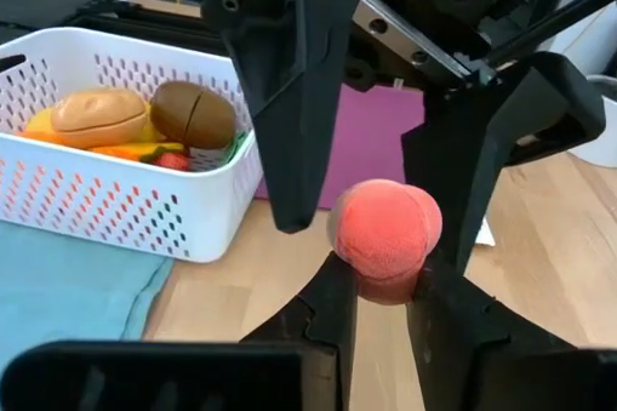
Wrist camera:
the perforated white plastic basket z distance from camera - 8.8 in.
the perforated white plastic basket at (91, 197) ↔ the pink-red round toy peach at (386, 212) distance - 7.9 in.
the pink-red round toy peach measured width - 1.0 in.
